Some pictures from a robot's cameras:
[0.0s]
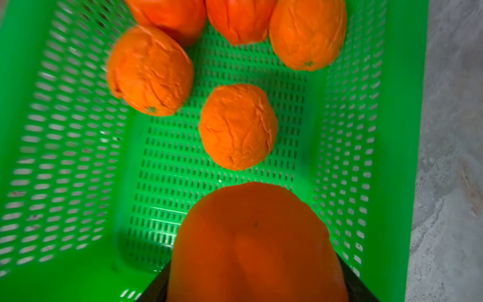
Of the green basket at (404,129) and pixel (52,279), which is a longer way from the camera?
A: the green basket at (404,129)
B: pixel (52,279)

B

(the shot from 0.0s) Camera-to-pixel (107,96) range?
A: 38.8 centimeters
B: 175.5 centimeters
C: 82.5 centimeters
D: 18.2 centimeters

D

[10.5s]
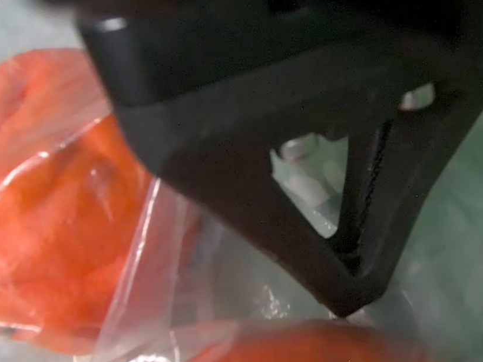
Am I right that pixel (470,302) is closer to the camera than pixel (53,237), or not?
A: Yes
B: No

B

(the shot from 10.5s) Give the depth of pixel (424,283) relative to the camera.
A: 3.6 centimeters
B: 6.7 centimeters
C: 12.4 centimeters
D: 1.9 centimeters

C

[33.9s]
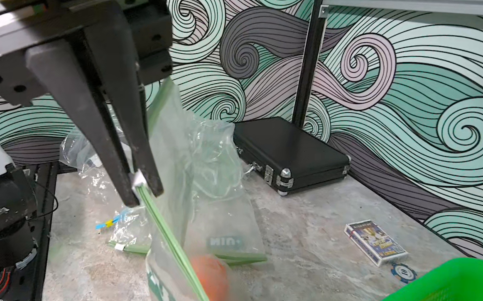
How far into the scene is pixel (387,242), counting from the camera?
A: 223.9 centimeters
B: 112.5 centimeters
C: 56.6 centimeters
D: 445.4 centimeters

C

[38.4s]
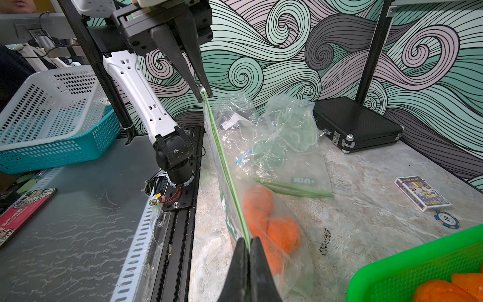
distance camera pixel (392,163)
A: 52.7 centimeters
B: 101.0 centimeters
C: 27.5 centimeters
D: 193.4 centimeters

A

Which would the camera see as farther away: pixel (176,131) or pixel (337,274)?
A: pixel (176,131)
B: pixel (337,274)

A

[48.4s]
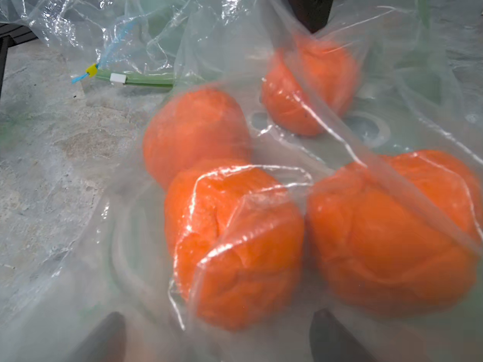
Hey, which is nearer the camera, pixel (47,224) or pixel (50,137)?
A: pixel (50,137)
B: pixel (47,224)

B

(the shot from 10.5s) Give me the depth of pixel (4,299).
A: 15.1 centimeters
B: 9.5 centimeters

B

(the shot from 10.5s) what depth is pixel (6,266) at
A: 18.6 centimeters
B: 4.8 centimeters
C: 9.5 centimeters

C

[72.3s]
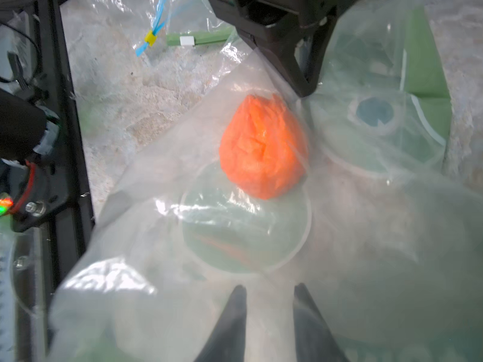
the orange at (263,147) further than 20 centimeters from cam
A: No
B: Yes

A

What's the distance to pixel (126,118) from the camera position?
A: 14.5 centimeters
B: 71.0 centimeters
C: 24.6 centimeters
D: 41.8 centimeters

C

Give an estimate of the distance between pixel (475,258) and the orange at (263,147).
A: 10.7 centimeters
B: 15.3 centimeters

B

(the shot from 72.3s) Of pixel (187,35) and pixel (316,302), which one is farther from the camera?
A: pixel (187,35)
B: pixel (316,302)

A

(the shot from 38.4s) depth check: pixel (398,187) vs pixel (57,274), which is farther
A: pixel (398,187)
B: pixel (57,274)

A

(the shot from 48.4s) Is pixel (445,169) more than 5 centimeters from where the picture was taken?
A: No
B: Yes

B

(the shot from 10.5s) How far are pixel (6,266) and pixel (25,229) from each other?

0.8 centimeters.

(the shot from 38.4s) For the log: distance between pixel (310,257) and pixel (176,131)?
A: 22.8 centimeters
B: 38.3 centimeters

B

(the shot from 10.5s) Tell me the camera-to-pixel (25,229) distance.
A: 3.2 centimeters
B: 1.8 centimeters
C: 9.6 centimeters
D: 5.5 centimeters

C

